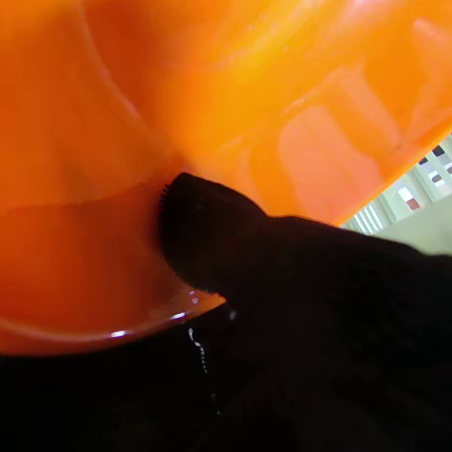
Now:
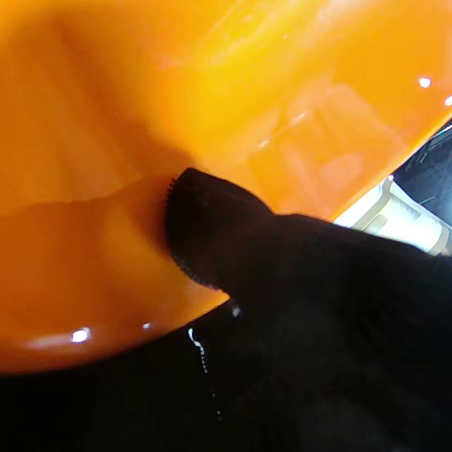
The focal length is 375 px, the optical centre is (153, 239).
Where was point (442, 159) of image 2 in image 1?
out of view
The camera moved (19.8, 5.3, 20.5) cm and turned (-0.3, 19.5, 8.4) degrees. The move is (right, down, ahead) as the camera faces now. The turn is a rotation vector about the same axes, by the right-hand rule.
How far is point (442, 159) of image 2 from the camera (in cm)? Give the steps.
Same point in image 1: out of view, so can't triangulate
Estimated depth: about 349.7 cm
